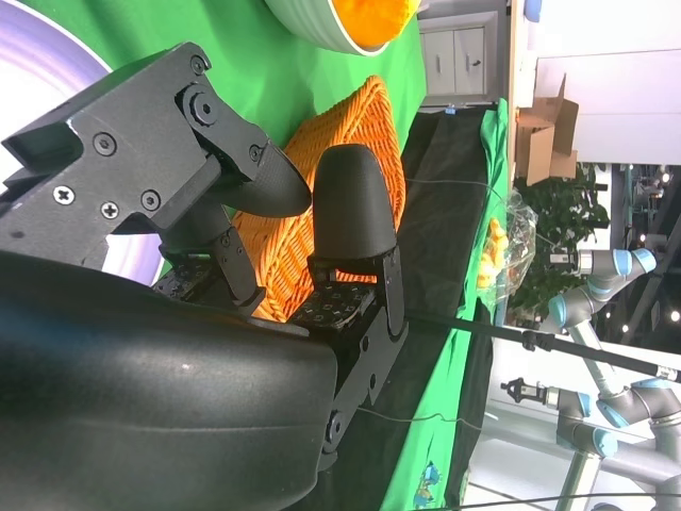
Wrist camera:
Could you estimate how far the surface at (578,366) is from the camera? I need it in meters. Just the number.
1.62
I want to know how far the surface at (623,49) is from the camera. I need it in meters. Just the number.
2.13
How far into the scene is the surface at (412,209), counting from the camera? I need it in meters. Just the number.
1.18
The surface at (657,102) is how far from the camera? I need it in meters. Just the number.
2.29
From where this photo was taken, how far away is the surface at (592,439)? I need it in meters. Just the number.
1.22
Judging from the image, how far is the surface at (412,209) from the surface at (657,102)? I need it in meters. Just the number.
2.03
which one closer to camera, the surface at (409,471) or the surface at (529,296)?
surface at (409,471)
